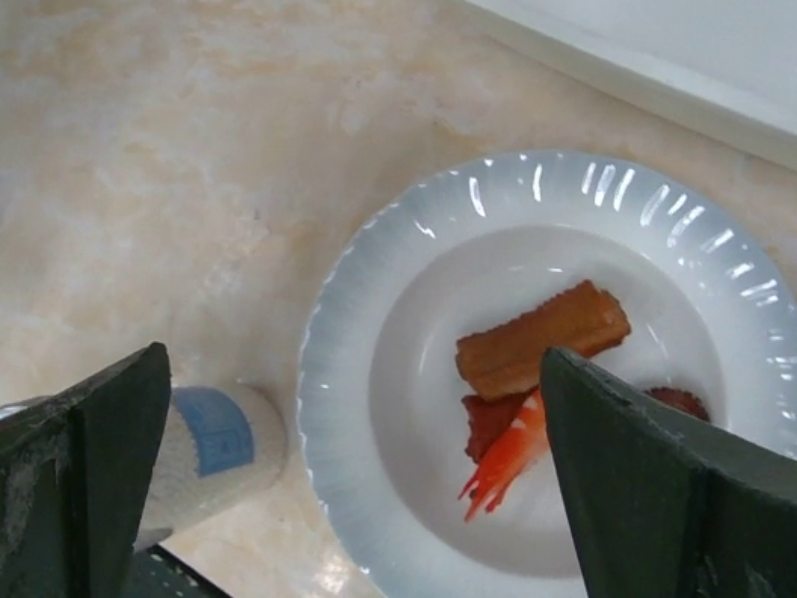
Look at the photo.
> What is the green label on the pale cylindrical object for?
The label on that cylindrical object is blue, not green, and its purpose isn't clear.
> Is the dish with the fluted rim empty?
No, there are several food-like items in it.
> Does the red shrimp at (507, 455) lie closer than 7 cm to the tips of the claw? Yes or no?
no
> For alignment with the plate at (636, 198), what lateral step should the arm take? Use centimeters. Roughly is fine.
12 cm to the right
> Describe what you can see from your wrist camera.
A white dish with a fluted rim sits on a beige, marbled surface and holds a brown ridged piece, a red-orange item with a fanned tip and some darker reddish-brown pieces. A pale cylindrical object lies to the left, and part of a smooth white object shows at the upper right. Two dark gripper fingers reach in from the bottom of the view.
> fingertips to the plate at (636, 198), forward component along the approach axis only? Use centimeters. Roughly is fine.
12 cm
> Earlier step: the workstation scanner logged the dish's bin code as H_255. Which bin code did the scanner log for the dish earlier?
H_255
